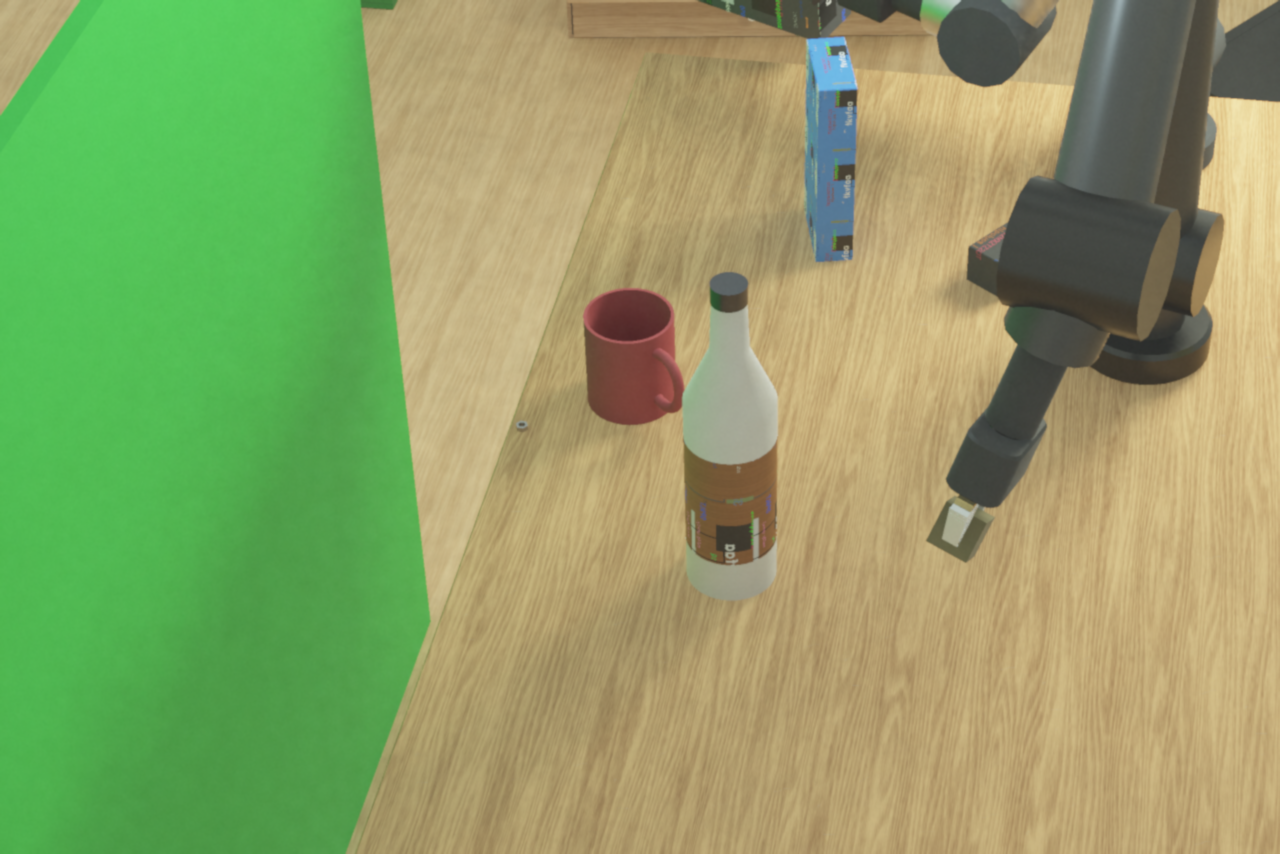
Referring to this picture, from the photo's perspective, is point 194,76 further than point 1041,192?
Yes

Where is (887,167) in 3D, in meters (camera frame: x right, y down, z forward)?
(0.252, -0.264, 2.630)

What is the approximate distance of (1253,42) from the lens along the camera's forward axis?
3.432m

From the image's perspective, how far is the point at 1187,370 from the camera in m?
2.347

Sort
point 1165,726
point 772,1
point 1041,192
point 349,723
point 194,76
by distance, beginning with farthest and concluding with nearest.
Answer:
point 349,723 → point 772,1 → point 194,76 → point 1165,726 → point 1041,192

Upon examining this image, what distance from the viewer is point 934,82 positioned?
2748mm

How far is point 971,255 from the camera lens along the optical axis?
2.458 m

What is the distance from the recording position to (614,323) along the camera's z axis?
7.710ft

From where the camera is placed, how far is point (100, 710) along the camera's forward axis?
2297 millimetres

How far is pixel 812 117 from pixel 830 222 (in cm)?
10.4

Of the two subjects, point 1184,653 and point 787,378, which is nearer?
point 1184,653

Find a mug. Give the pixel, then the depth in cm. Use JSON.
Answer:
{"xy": [631, 357], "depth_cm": 227.9}

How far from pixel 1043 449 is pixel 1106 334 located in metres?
0.462

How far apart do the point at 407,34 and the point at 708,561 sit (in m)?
2.662

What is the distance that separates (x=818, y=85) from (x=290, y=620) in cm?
88.3

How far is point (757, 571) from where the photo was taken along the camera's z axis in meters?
2.139

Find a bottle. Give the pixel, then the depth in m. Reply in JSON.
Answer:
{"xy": [730, 456], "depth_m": 2.050}

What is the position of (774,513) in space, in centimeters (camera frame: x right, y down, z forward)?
(11.0, 7.1, 212.1)

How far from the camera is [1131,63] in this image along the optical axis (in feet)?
6.047
